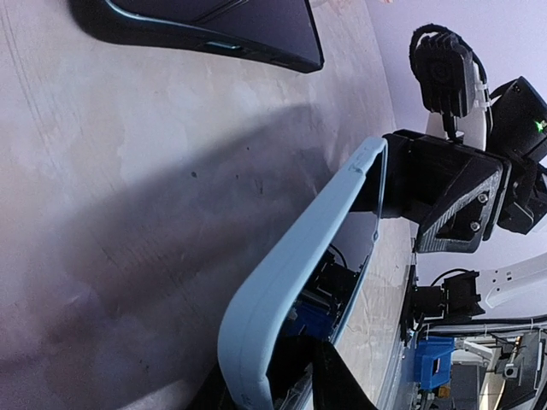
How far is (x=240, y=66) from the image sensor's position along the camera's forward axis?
0.12 m

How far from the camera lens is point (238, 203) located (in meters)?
0.11

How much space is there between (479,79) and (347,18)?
220mm

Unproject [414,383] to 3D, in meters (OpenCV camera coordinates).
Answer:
(0.413, 0.528, 0.720)

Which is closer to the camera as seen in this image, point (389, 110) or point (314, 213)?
point (314, 213)

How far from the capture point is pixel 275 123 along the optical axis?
13.7cm

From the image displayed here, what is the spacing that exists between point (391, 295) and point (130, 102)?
39.9cm

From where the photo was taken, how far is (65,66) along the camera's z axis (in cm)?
5.3

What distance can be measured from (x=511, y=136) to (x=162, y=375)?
284 millimetres

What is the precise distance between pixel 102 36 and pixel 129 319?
0.07 metres

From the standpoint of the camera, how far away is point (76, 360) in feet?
0.17

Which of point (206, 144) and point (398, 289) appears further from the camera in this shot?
point (398, 289)

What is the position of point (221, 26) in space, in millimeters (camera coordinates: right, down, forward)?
(-18, -60, 88)

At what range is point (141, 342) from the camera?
0.07 metres

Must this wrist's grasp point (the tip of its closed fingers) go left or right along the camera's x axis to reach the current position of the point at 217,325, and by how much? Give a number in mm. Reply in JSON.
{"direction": "left", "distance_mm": 20}

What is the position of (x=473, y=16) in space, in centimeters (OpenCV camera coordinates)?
(43.5, -41.4, 46.8)

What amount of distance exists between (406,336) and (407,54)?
0.56m

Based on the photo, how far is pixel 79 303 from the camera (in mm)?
54

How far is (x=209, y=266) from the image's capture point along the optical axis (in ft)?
0.30

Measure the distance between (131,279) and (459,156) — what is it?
201mm

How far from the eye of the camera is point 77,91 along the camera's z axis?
0.06m

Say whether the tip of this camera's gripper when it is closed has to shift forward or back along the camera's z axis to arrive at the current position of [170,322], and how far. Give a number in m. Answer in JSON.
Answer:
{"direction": "back", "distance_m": 0.018}

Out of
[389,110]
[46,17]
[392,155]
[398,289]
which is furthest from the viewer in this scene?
[389,110]

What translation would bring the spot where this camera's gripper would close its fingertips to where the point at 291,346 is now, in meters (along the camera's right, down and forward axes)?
(0.003, -0.012, -0.017)

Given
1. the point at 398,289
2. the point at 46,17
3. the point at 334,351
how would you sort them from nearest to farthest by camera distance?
the point at 46,17 → the point at 334,351 → the point at 398,289

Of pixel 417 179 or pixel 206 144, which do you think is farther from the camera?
pixel 417 179

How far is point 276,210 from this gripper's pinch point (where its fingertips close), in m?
0.06
